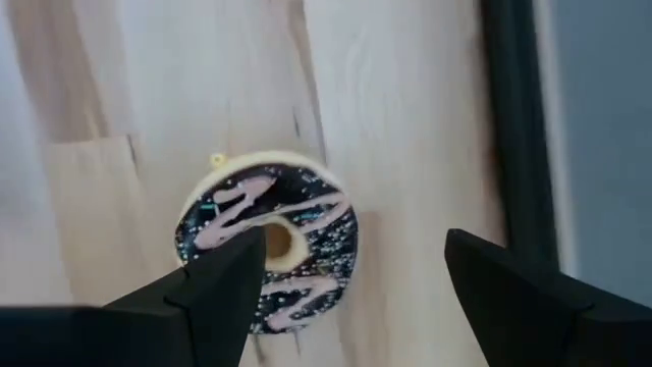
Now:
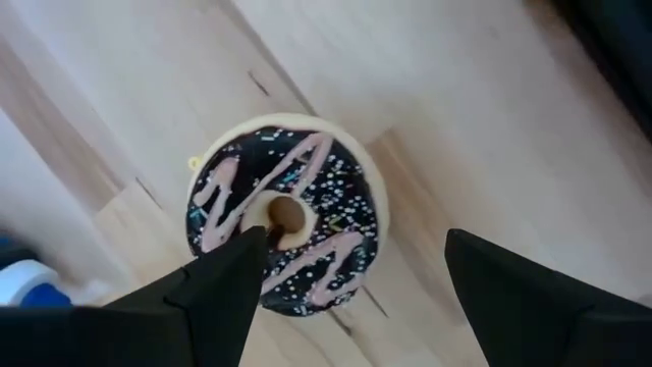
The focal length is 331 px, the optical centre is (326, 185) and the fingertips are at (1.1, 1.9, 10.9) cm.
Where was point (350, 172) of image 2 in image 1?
[352, 234]
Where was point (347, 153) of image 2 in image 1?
[355, 219]
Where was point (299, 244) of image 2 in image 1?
[281, 270]
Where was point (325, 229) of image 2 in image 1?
[312, 268]
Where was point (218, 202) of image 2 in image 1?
[236, 207]
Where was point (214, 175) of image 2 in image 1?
[245, 184]
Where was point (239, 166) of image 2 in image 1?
[271, 188]
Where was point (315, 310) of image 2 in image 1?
[266, 331]
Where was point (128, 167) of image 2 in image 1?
[127, 122]
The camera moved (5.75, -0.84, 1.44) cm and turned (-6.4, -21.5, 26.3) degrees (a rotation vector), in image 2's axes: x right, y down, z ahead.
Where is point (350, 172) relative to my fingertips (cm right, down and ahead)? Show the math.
In image 1: (352, 234)
Lens distortion: small
With the camera's turn undone = (352, 234) rotated by (6.4, 21.5, -26.3) degrees = (495, 152)
Disparity in x = 495 − 350 = 145 px
Pixels from centre = 495 − 326 = 169 px
Depth = (focal length × move right − pixels from centre × move ahead) ÷ disparity = (331 × 5.75 − 169 × 1.44) ÷ 145 = (1903.25 − 243.36) ÷ 145 = 1659.89 ÷ 145 = 11.4 cm
Right of the camera = (x − centre x) × depth ÷ focal length = (350 − 326) × 11.4 ÷ 331 = 0.8 cm
Down from the camera = (y − centre y) × depth ÷ focal length = (172 − 185) × 11.4 ÷ 331 = -0.4 cm
Offset = (right, down, depth) − fingertips = (0.8, -0.4, 11.4) − (1.1, 1.9, 10.9) = (-0.3, -2.3, 0.5) cm
Between the fingers? no
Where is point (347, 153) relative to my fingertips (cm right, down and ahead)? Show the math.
In image 1: (355, 219)
Lens distortion: small
With the camera's turn undone = (355, 219) rotated by (6.4, 21.5, -26.3) degrees = (491, 136)
Disparity in x = 491 − 347 = 144 px
Pixels from centre = 491 − 326 = 165 px
Depth = (focal length × move right − pixels from centre × move ahead) ÷ disparity = (331 × 5.75 − 165 × 1.44) ÷ 144 = (1903.25 − 237.6) ÷ 144 = 1665.65 ÷ 144 = 11.6 cm
Right of the camera = (x − centre x) × depth ÷ focal length = (347 − 326) × 11.6 ÷ 331 = 0.7 cm
Down from the camera = (y − centre y) × depth ÷ focal length = (153 − 185) × 11.6 ÷ 331 = -1.1 cm
Offset = (right, down, depth) − fingertips = (0.7, -1.1, 11.6) − (1.1, 1.9, 10.9) = (-0.4, -3.0, 0.7) cm
Between the fingers? no
